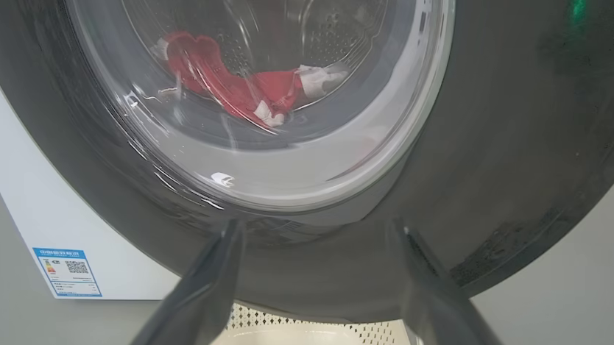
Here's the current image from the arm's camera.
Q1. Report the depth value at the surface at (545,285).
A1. About 71.7 centimetres.

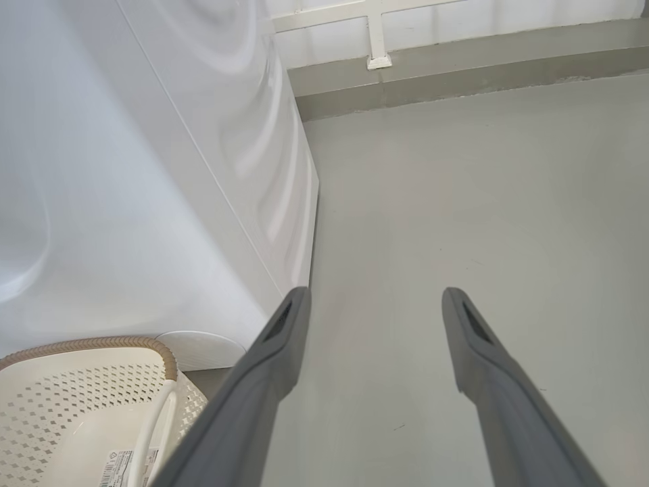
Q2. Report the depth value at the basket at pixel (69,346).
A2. About 41.7 centimetres.

